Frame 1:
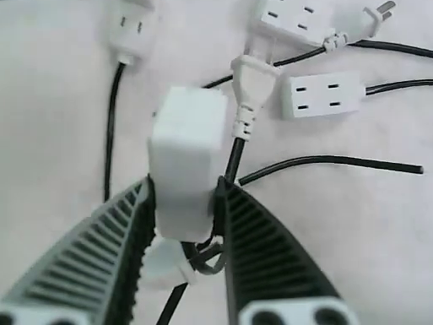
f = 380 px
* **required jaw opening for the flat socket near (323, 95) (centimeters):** 2.8
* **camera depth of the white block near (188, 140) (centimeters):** 10.7
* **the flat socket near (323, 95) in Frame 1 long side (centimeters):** 6.1
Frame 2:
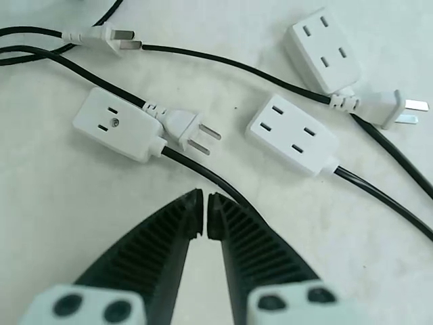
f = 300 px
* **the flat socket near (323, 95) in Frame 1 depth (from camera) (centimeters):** 26.2
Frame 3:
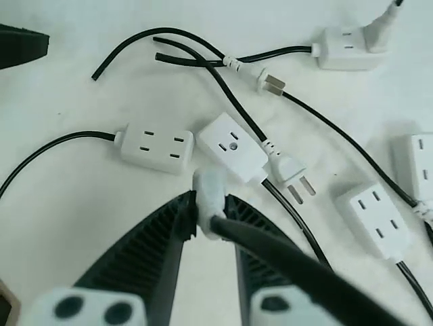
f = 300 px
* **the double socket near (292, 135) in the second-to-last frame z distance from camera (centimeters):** 17.7
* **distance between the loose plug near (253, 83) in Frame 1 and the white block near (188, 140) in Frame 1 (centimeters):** 10.2
